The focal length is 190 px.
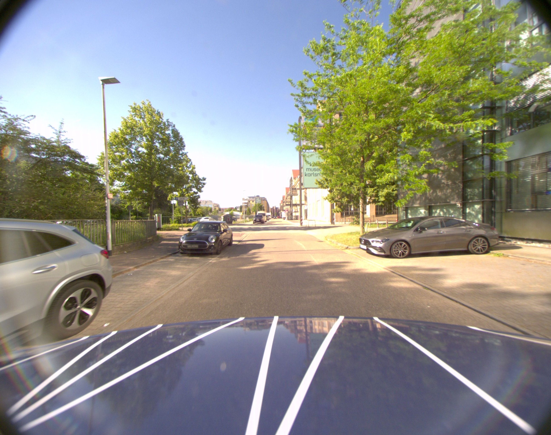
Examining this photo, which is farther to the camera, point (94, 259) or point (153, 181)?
point (153, 181)

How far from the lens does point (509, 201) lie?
847 cm

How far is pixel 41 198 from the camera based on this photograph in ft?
23.8

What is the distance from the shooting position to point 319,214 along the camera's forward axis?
145ft

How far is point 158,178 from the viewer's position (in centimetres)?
2054

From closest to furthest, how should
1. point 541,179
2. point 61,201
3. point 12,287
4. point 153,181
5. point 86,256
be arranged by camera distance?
point 12,287 → point 86,256 → point 61,201 → point 541,179 → point 153,181

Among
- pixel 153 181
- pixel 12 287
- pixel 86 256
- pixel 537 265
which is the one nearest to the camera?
pixel 12 287

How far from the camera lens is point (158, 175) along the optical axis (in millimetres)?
20573

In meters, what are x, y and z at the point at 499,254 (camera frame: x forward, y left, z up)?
(6.73, -7.76, -1.20)

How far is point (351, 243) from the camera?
1070cm

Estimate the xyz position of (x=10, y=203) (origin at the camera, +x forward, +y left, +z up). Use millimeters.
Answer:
(6848, 9425, 559)

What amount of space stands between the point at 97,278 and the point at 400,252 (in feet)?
26.4

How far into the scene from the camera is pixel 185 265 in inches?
279

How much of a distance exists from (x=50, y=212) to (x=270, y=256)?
9.38m

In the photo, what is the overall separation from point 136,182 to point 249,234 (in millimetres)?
13385

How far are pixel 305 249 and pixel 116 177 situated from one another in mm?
18816

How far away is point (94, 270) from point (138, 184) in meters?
20.4

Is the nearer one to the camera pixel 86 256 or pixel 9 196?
pixel 86 256

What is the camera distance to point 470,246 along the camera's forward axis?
6.64m

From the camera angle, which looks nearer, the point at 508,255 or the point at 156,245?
the point at 508,255

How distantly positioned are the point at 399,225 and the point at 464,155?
5963mm

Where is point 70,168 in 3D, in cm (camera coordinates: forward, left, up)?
(800, 850, 212)

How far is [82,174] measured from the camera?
9455 mm
